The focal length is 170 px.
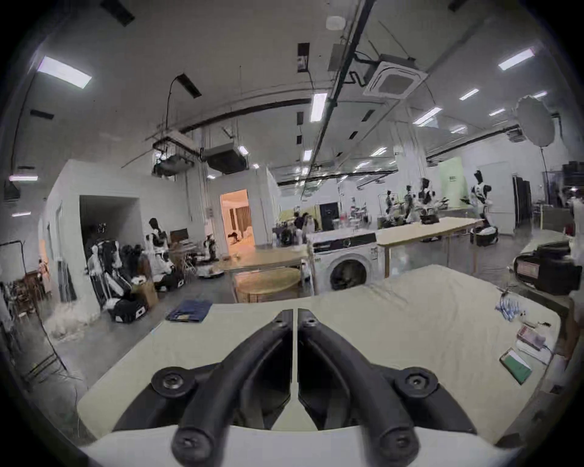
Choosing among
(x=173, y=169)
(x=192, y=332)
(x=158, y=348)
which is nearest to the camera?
(x=158, y=348)

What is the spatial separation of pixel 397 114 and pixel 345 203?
463.1 centimetres

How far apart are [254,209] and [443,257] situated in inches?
231.86

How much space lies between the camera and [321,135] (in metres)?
5.26

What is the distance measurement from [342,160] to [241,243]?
234.63 inches

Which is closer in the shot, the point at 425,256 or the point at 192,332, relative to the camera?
the point at 192,332

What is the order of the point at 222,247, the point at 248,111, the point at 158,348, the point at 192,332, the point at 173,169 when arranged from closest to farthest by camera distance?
the point at 158,348
the point at 192,332
the point at 248,111
the point at 173,169
the point at 222,247

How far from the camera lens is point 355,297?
36.33 inches

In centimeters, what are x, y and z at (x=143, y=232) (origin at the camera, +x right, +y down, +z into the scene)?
(-399.5, -5.1, 352.2)

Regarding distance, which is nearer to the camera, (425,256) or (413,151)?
(425,256)

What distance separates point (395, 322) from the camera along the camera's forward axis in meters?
0.60

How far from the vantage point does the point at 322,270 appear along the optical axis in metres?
1.43

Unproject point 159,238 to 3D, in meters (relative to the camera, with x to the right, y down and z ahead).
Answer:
(-2.750, 0.099, 2.924)

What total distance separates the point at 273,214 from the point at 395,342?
613.2 centimetres

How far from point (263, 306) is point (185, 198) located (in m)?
6.01

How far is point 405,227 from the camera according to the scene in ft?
6.22

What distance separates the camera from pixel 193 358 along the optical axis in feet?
1.72

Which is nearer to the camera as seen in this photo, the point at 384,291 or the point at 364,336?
the point at 364,336

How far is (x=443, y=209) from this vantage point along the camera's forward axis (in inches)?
134.96

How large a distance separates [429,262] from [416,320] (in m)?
2.60

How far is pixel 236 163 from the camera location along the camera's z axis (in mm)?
5370

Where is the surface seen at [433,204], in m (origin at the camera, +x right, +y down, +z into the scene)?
(3.403, -0.708, 3.252)

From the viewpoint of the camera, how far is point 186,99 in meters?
3.51
